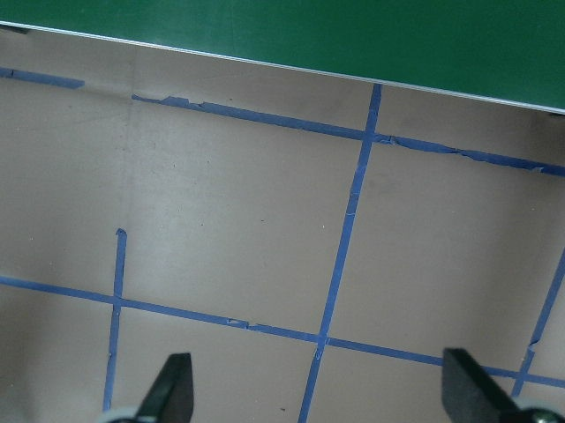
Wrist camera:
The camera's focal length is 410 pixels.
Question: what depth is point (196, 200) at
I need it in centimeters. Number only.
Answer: 45.1

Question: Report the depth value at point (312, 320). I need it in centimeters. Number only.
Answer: 47.6

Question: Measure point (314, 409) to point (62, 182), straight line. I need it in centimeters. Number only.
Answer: 39.8

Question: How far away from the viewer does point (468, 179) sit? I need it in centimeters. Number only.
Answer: 42.9

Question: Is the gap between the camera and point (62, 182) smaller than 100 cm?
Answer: yes

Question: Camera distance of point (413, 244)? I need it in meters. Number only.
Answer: 0.449

